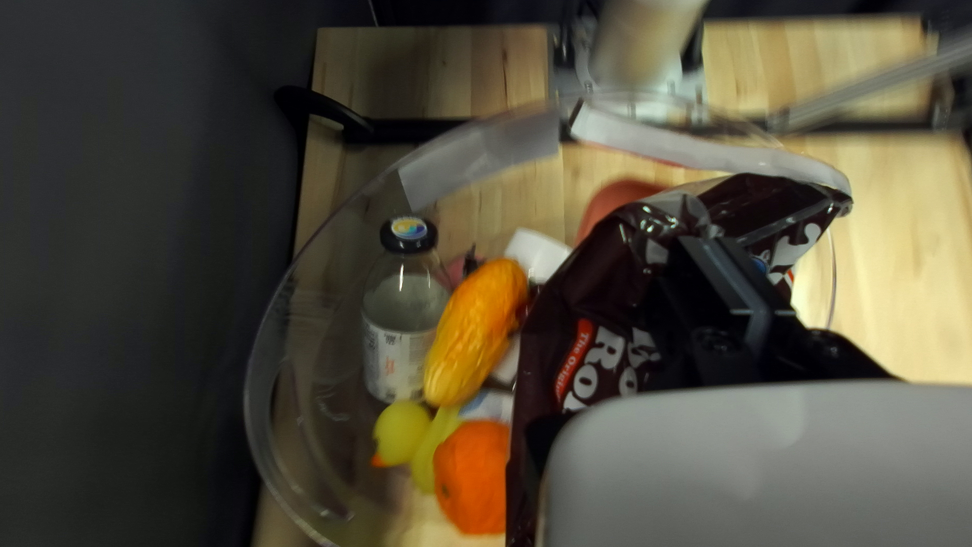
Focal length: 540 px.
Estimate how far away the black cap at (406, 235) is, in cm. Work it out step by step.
Actual size ≈ 4.0 cm
Endpoints: (379, 235), (437, 235)
Apparent size = 437 − 379 = 58 px
Distance from the camera = focal length × actual size ÷ apparent size = 540 × 4.0 ÷ 58 = 37.2 cm
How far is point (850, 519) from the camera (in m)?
0.06
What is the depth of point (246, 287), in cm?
51.3
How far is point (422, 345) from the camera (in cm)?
40.3
